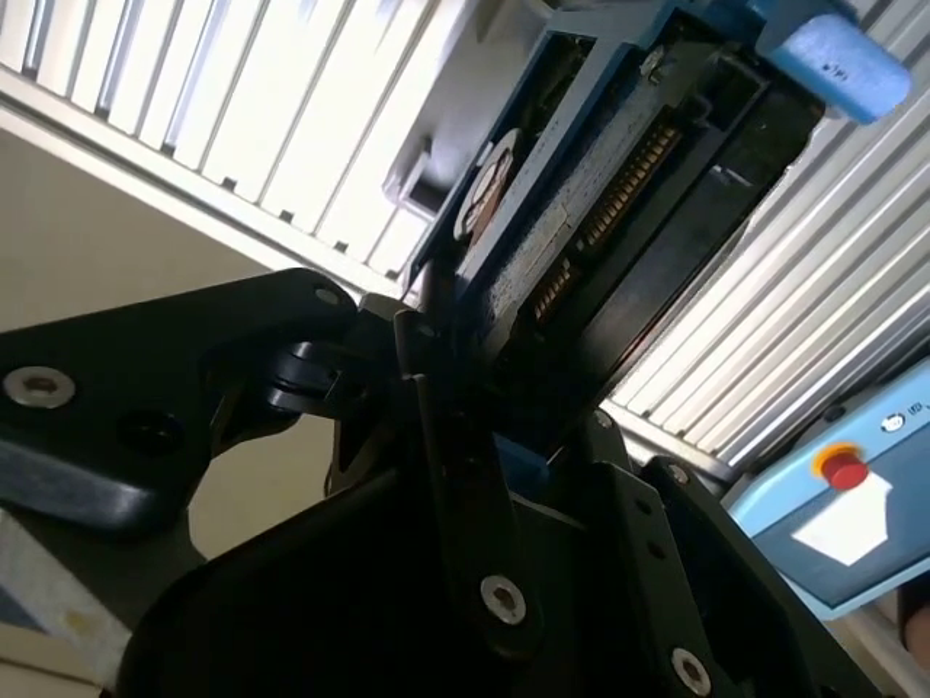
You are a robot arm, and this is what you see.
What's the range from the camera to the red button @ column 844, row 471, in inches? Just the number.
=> 17.1
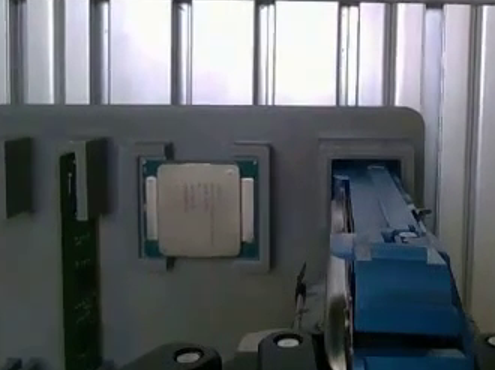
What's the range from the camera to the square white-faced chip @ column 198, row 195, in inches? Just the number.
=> 10.3
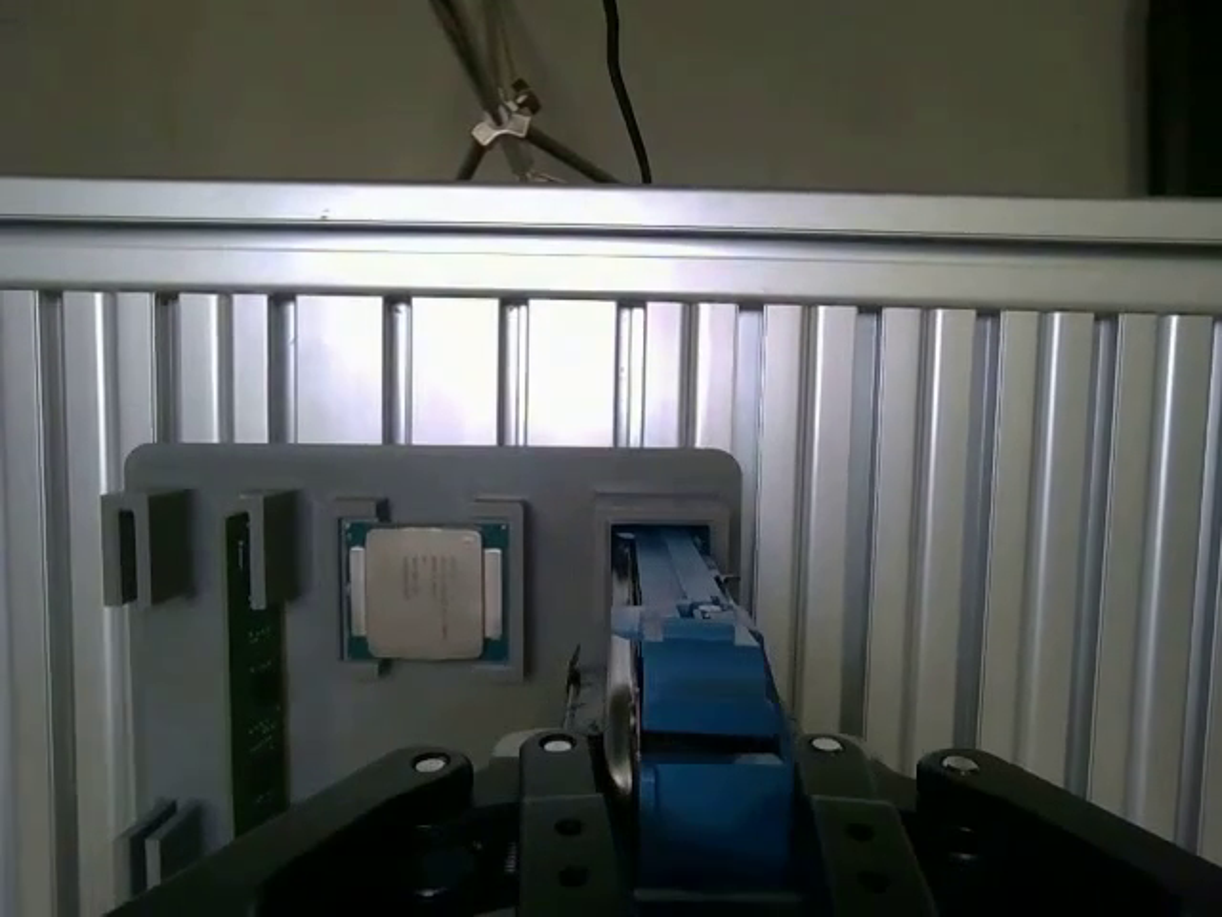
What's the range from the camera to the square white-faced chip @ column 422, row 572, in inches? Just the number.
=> 9.3
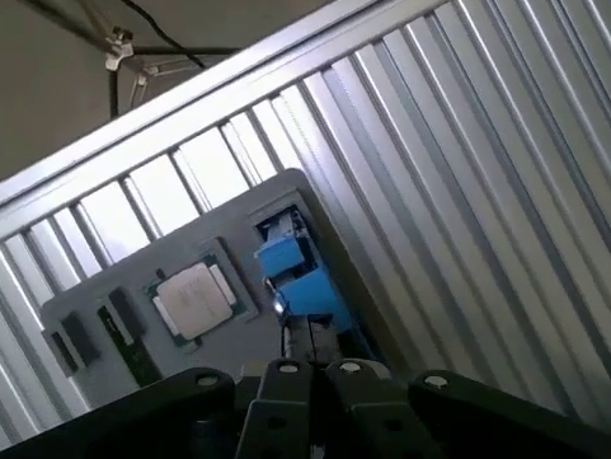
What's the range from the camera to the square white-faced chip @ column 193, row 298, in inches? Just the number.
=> 12.8
